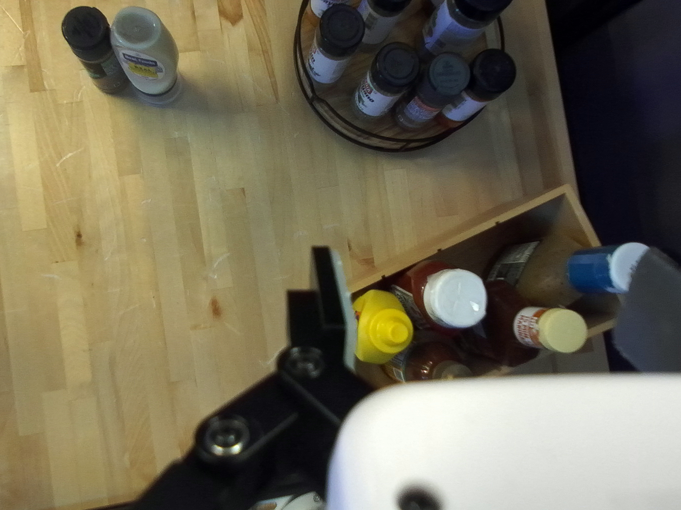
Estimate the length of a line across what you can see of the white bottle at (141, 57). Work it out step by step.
Actual span: about 6.0 cm
Opposite edges: (122, 68), (174, 40)
Span in the image = sqrt((174 - 122)^2 + (68 - 40)^2) = 59 px
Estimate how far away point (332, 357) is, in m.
0.12
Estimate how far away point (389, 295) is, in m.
0.50
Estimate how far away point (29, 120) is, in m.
0.59
